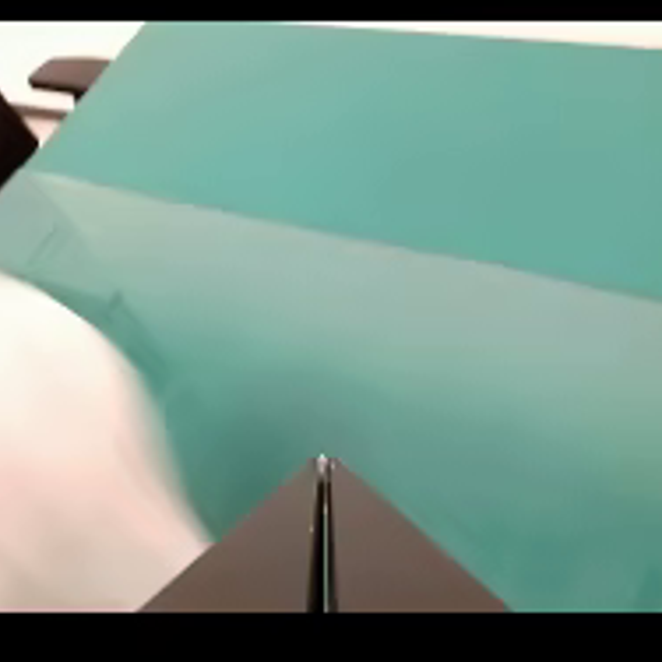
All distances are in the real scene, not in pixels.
line length the spot at [290, 551] to the spot at [389, 554]: 1.5 cm
depth margin the spot at [339, 494] over the spot at [290, 551]: 2.3 cm
estimated depth of the spot at [301, 561]: 11.9 cm
camera range to the spot at [389, 554]: 11.9 cm
camera-to-spot at [360, 582] distance: 11.1 cm
depth at the spot at [392, 529]: 12.9 cm
d(the spot at [339, 494], the spot at [301, 561]): 2.6 cm
distance camera to the spot at [336, 547]: 12.1 cm
